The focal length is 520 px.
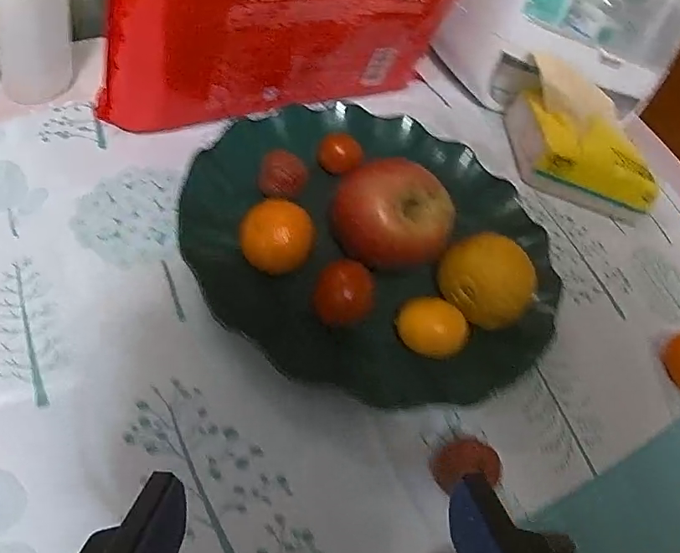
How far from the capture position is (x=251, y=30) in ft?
1.003

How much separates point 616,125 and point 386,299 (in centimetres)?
32.1

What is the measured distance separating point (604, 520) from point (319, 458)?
17.4 centimetres

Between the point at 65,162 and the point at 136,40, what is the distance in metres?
0.098

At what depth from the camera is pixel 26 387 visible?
21.3cm

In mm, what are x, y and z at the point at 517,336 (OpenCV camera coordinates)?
(105, 33, 291)

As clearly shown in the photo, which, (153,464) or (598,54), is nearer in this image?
(153,464)

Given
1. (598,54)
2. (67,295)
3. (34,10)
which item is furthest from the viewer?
(598,54)

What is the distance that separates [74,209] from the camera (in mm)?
289

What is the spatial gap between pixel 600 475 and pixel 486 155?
0.923 feet

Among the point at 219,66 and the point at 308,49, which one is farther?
the point at 308,49

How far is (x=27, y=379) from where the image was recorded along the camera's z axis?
216mm

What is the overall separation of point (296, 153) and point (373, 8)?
0.413 ft

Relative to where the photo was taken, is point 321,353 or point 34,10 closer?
point 321,353

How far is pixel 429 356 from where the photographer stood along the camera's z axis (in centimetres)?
26.8

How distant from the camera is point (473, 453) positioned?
0.737 ft

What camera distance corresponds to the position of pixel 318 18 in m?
0.326

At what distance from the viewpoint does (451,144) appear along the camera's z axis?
1.249ft

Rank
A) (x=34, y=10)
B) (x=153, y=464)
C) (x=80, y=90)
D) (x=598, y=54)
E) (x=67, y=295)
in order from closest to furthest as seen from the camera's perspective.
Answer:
(x=153, y=464) < (x=67, y=295) < (x=34, y=10) < (x=80, y=90) < (x=598, y=54)

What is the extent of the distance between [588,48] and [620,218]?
16.4cm

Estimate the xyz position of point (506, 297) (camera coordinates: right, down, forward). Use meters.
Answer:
(0.092, 0.010, 0.275)

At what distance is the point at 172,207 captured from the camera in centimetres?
30.8

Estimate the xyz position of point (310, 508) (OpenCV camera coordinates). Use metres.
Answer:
(-0.013, 0.104, 0.216)
